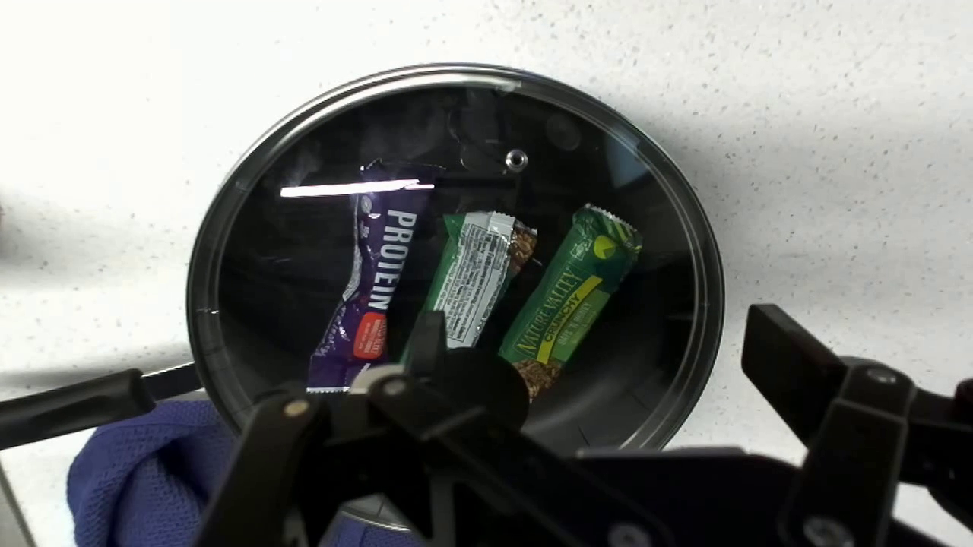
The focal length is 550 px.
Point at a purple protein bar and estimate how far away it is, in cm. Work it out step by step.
Pixel: (350, 350)
Edges: (340, 387), (399, 165)
Size in the image = sqrt((399 - 340)^2 + (387 - 165)^2) = 230 px
Physical size: about 14.0 cm
Depth = focal length * physical size / size in the image = 550 * 14.0 / 230 = 33.5 cm
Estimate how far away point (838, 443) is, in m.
0.085
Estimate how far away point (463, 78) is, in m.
0.251
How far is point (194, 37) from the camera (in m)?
0.287
